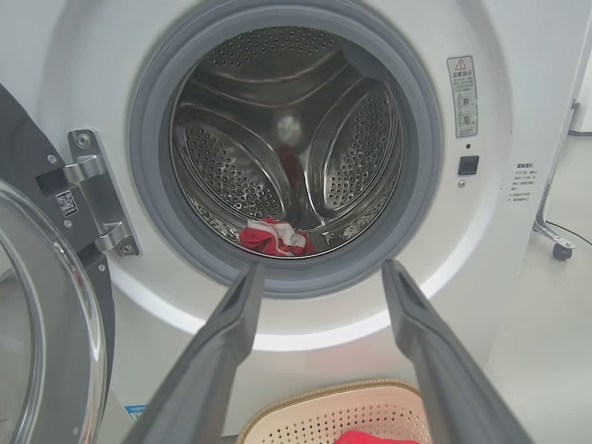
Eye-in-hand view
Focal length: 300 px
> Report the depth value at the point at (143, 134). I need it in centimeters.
That's 28.0 centimeters.
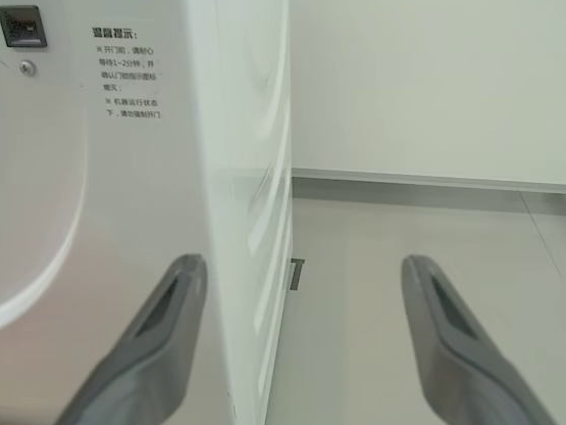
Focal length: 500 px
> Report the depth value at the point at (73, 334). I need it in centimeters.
That's 33.9 centimeters.
